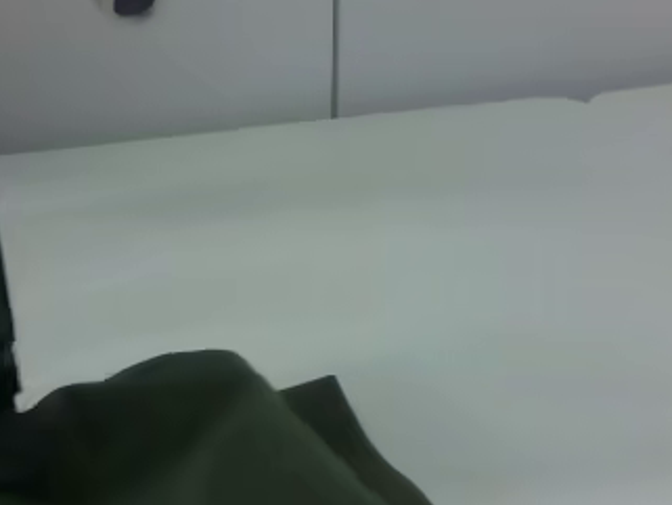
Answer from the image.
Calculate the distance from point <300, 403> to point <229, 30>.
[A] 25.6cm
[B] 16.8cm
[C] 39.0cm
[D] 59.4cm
C
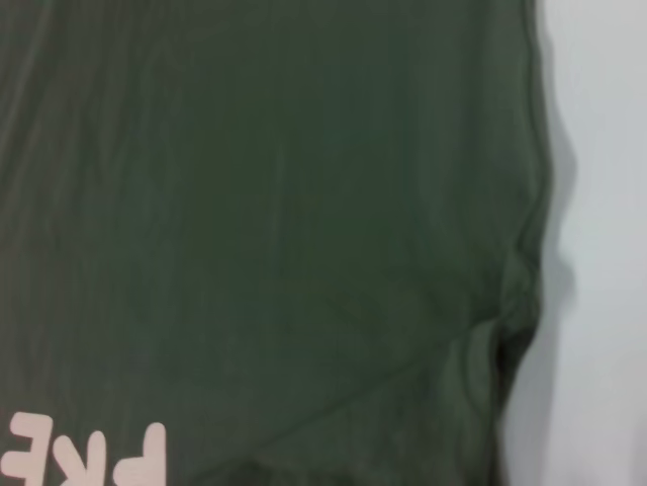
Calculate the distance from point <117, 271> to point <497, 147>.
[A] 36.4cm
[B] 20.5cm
B
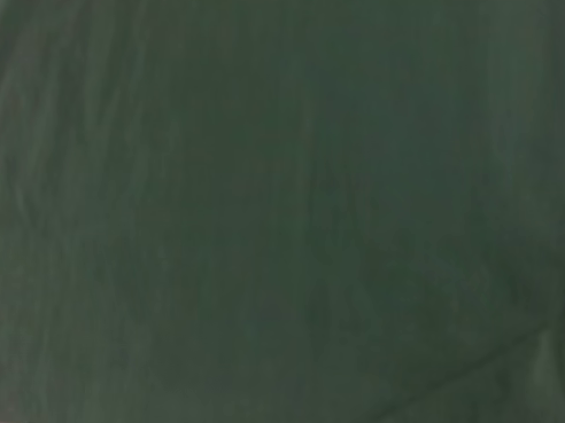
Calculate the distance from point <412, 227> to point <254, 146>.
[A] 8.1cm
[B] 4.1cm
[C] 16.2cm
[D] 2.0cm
A
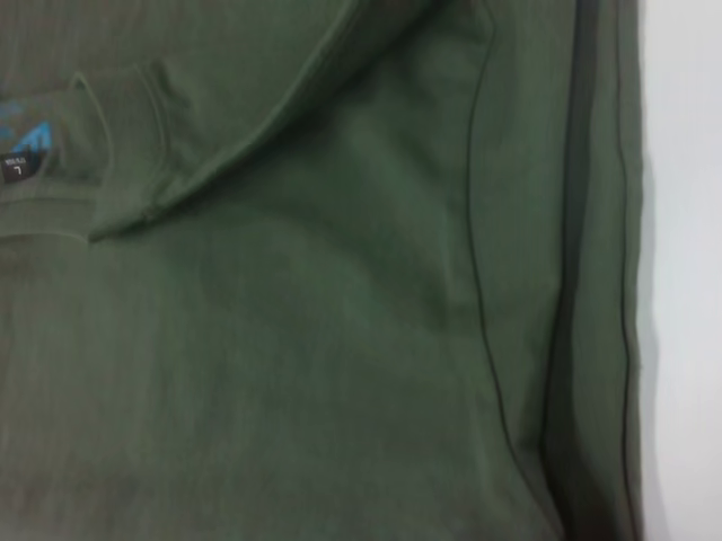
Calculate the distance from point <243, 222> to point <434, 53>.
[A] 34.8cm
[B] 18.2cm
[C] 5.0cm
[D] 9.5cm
D
